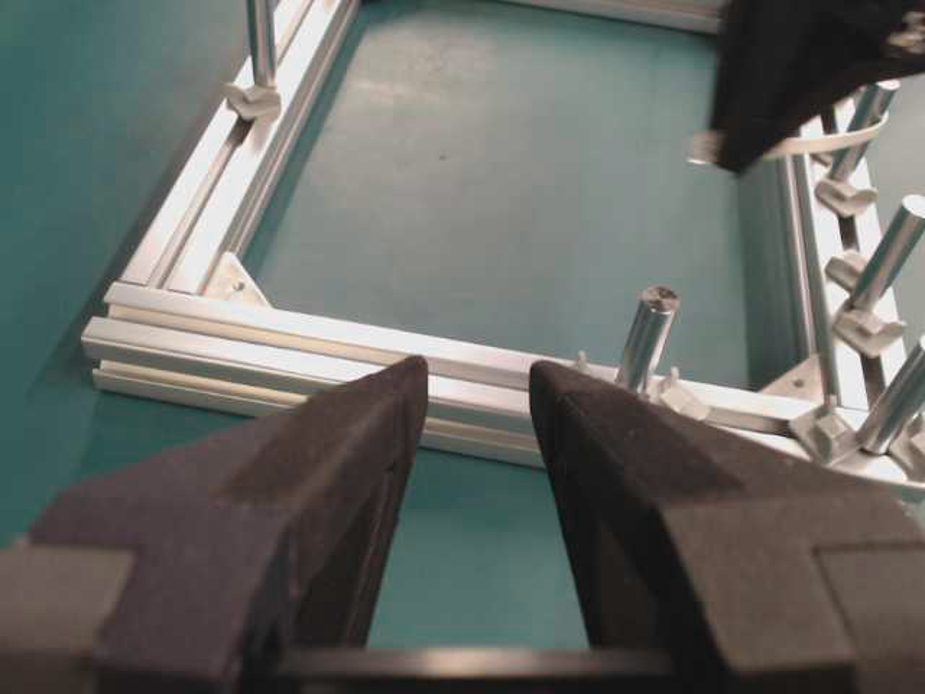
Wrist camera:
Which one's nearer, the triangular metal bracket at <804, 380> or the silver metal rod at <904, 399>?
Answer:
The silver metal rod
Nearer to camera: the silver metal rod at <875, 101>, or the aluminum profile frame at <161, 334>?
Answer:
The aluminum profile frame
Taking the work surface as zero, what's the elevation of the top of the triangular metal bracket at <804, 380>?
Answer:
21 mm
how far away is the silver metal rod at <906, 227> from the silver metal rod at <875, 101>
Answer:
84 mm
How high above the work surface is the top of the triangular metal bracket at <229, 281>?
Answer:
20 mm
